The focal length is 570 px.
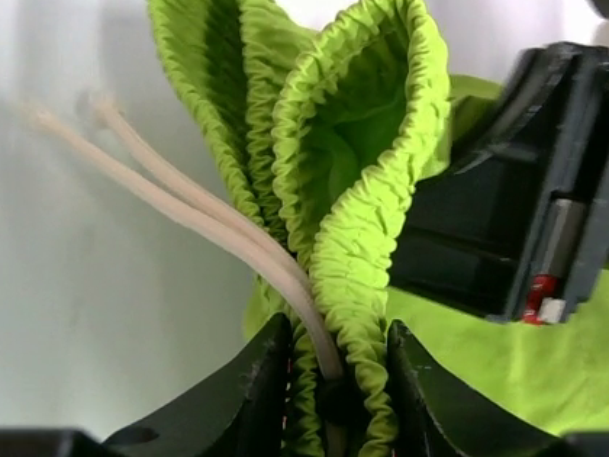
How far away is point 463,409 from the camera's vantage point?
3.42 inches

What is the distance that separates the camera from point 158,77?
225 mm

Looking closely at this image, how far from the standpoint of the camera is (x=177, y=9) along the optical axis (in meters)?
0.165

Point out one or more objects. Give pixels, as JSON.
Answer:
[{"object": "cream drawstring", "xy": [187, 212]}]

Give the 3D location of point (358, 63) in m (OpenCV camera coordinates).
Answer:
(0.014, -0.041, 0.144)

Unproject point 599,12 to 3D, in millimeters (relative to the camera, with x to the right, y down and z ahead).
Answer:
(114, -83, 216)

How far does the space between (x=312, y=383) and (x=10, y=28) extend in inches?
6.45

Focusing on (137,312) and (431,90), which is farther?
(137,312)

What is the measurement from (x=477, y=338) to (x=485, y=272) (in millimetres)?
71

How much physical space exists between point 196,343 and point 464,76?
18.5 centimetres

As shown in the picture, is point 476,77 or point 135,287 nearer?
point 135,287

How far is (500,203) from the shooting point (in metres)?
0.203

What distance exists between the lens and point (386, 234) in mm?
131

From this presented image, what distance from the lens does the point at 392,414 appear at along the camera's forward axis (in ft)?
0.324

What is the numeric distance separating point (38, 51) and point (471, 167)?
158 mm

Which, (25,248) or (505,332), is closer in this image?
(25,248)

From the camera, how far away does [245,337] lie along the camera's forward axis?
22.6 centimetres

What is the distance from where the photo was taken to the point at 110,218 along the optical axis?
0.697 feet
